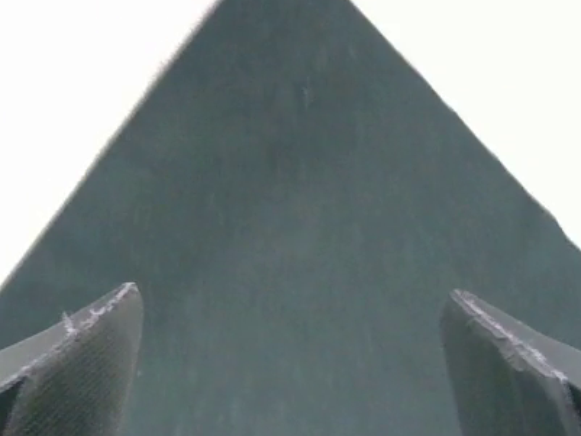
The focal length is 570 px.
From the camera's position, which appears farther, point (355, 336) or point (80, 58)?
point (355, 336)

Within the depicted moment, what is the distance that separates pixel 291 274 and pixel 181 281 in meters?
0.051

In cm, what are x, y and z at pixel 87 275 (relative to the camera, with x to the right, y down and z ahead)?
(-9.0, 2.6, 25.4)

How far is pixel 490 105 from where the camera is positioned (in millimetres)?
265

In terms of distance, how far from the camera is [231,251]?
26.1 centimetres

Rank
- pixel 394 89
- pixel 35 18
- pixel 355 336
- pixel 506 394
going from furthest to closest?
1. pixel 355 336
2. pixel 394 89
3. pixel 35 18
4. pixel 506 394

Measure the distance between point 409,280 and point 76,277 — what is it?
15.5 centimetres

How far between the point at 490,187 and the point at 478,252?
0.108 feet

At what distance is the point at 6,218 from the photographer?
24.4 cm

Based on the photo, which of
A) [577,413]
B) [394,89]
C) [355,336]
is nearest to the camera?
[577,413]

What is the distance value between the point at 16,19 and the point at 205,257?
0.123m

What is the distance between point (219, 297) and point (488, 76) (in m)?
0.162

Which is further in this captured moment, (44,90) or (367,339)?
(367,339)

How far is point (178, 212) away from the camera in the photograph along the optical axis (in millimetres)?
254

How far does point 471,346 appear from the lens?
12.4 cm

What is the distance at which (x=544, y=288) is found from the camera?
289 mm

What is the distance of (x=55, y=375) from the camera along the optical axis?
98 mm

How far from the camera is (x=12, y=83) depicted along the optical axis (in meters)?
0.234

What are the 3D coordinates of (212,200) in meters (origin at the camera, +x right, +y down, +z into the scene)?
(-0.035, -0.008, 0.255)

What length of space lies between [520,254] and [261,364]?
0.462ft

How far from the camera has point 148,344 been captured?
0.867 feet

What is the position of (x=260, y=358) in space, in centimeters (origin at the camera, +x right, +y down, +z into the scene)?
(-1.5, 6.8, 27.4)

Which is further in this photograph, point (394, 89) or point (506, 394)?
point (394, 89)
